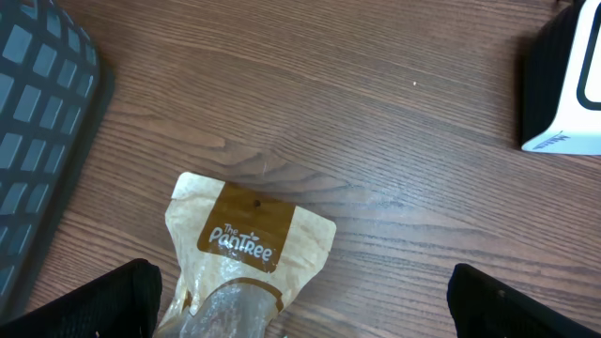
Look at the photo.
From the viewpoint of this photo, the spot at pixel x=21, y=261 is 0.262 meters away.
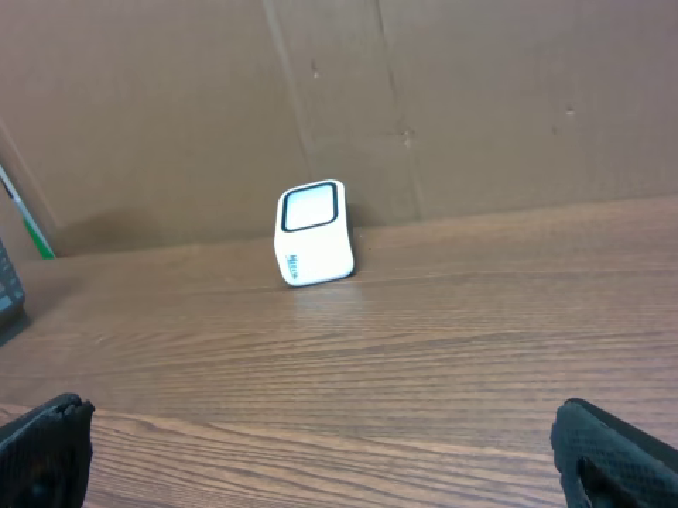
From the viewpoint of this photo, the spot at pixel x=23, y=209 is 0.946 meters away.
